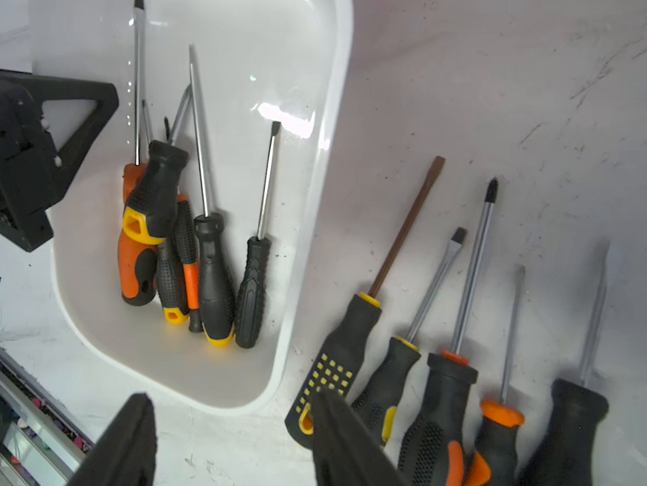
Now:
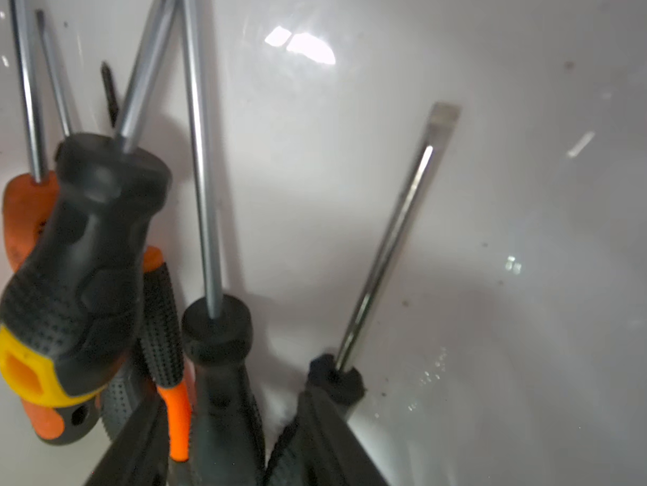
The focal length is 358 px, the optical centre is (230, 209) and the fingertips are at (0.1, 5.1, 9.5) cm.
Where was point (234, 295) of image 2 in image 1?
[215, 211]
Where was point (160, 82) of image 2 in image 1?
[184, 123]
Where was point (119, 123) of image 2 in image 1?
[170, 137]
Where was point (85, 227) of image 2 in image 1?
[159, 168]
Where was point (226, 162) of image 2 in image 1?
[210, 153]
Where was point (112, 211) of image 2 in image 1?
[169, 163]
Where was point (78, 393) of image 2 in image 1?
[154, 235]
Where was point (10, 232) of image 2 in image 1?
[126, 183]
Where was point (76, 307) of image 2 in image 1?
[155, 198]
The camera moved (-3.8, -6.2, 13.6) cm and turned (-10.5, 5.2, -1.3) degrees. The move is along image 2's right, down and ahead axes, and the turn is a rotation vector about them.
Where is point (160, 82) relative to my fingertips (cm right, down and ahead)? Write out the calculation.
Same point in image 1: (184, 123)
Lens distortion: small, but non-square pixels can throw off triangulation
Depth by eye: about 9.2 cm
Right of the camera: about -1.8 cm
Down from the camera: about -3.1 cm
From the fingertips = (right, down, depth) - fingertips = (-1.8, -3.1, 9.2) - (0.1, 5.1, 9.5) = (-1.9, -8.2, -0.3) cm
Would closing now pinch that exact spot? no
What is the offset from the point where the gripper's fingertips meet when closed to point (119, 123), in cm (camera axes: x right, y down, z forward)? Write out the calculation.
Same point in image 1: (170, 137)
Lens distortion: small, but non-square pixels can throw off triangulation
Depth by eye: about 8.7 cm
Right of the camera: about -2.7 cm
Down from the camera: about -1.9 cm
From the fingertips = (right, down, depth) - fingertips = (-2.7, -1.9, 8.7) - (0.1, 5.1, 9.5) = (-2.8, -7.0, -0.8) cm
Would closing now pinch that exact spot? no
